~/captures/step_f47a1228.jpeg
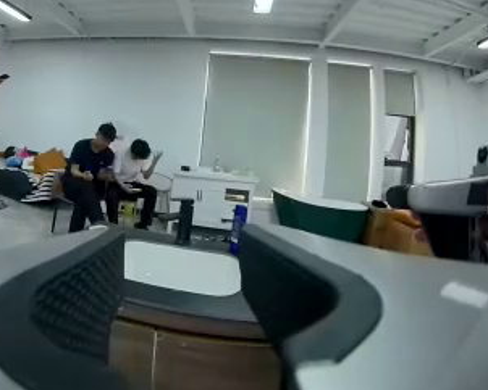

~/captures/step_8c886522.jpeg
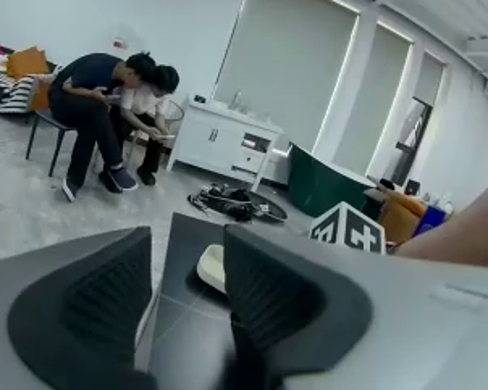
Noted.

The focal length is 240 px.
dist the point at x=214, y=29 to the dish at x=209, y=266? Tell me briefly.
I get 9.5 feet.

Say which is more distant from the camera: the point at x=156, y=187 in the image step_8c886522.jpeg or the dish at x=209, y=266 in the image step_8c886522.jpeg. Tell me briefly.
It would be the point at x=156, y=187 in the image step_8c886522.jpeg.

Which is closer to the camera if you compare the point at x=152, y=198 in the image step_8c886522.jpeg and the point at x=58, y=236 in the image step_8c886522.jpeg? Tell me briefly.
The nearer one is the point at x=58, y=236 in the image step_8c886522.jpeg.

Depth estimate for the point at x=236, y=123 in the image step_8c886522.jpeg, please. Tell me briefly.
Close to 7.9 feet.

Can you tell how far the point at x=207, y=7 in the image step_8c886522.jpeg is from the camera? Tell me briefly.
I'd say 7.4 feet.

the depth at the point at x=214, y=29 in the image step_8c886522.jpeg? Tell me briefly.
I'd estimate 7.9 feet.

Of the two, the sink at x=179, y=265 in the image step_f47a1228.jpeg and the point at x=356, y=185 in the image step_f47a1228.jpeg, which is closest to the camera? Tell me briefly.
The sink at x=179, y=265 in the image step_f47a1228.jpeg is closer to the camera.

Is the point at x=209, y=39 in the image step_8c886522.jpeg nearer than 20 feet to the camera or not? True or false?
true

